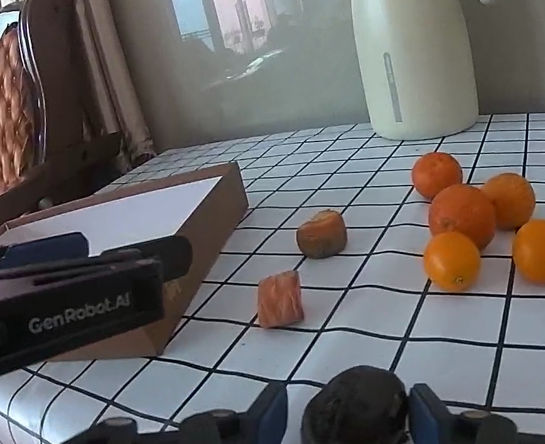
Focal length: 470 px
How far is point x=21, y=431 away from point x=419, y=351?
A: 0.117 m
B: 0.247 m
Answer:
B
What's the camera's distance to point x=443, y=46?
A: 0.461 m
B: 0.943 m
C: 1.926 m
Answer:
A
What's the depth to point x=432, y=19?
A: 0.452 m
B: 0.282 m
Answer:
A
Tell me how far into the scene point x=419, y=351 sits, measured from the camera.
A: 0.094 m
B: 0.206 m
Answer:
B
Checking: how far is point x=407, y=339 from my camera right now?
A: 0.137 m
B: 0.544 m
C: 0.217 m
D: 0.344 m
Answer:
C
Could you estimate how far point x=424, y=333 is from the camera?
A: 0.312 m
B: 0.218 m
C: 0.106 m
D: 0.152 m
Answer:
B
Depth of point x=469, y=263 from the viewer?
A: 0.228 m
B: 0.149 m
C: 0.532 m
D: 0.348 m
Answer:
A
How far from the camera would you say point x=21, y=431 is?
A: 0.247 m
B: 0.122 m
C: 0.173 m
Answer:
A
